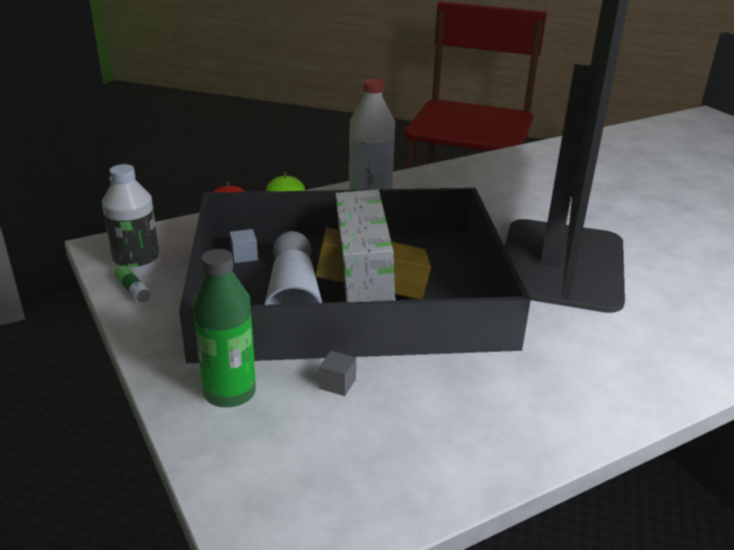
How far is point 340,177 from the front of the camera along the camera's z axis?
139.50 inches

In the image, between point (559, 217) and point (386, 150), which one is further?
point (386, 150)

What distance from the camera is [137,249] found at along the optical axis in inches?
39.71

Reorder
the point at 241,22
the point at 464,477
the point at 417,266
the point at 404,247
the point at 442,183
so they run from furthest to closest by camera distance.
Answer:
1. the point at 241,22
2. the point at 442,183
3. the point at 404,247
4. the point at 417,266
5. the point at 464,477

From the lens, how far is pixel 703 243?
3.760ft

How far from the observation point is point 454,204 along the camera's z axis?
3.692 ft

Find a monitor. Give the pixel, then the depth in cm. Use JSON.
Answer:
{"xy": [596, 245], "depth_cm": 111.3}

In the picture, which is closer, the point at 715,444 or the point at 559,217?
the point at 559,217

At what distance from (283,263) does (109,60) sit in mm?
4171

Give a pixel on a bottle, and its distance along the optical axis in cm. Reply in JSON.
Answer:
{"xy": [372, 140], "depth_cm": 112.9}

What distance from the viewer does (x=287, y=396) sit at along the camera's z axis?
82.8 cm

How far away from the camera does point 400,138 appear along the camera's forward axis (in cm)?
397.1

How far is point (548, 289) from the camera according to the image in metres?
1.008

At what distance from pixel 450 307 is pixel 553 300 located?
19.7cm

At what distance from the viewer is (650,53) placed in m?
3.639

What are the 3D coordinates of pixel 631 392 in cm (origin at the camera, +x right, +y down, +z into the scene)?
(29.9, 13.3, 84.7)

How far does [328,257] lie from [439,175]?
46.2 cm

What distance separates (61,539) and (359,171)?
1.229 meters

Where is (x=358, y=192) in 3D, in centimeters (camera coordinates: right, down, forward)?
(-1.2, -11.3, 103.0)
